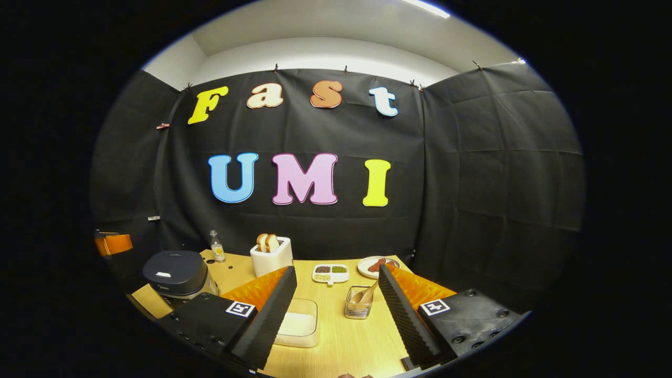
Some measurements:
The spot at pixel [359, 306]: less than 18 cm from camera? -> No
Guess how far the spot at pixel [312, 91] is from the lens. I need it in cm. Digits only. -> 85
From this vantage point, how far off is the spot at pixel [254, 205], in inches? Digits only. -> 33
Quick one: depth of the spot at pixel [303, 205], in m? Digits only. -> 0.88
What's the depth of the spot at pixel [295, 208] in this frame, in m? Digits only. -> 0.88
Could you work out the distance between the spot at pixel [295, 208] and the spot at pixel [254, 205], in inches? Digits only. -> 9
